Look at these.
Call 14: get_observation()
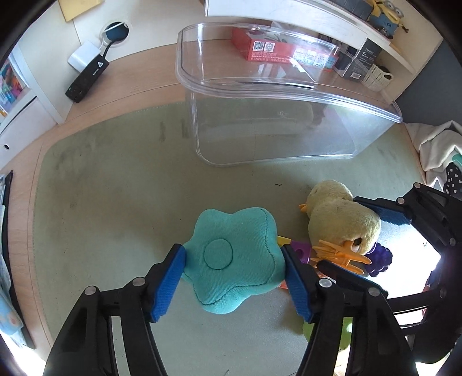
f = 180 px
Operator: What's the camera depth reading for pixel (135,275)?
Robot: 13.2 centimeters
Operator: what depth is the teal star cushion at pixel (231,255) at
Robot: 10.6 centimeters
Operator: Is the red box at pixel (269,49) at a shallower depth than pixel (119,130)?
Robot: No
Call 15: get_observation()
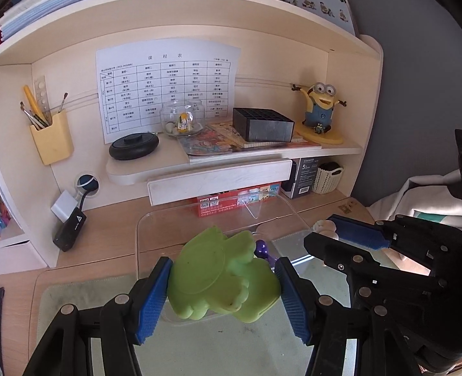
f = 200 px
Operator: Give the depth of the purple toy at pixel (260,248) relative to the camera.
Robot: 30.8 centimeters
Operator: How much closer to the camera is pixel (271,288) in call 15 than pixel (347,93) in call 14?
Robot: 16.8 centimeters
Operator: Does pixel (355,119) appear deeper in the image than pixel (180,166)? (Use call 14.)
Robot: No
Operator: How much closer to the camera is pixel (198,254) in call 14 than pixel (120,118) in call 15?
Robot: 24.0 centimeters
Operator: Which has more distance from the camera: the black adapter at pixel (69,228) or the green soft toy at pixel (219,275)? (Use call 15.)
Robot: The black adapter
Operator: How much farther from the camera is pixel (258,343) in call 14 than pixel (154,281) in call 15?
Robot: 4.1 centimeters
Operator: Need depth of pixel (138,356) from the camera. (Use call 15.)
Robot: 16.8 centimeters
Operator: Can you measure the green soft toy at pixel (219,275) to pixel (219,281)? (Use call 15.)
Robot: 0.3 centimeters
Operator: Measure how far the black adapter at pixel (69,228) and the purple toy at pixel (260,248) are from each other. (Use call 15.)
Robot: 38.4 centimeters
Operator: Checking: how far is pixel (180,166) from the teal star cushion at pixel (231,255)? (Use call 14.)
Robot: 10.4 centimeters
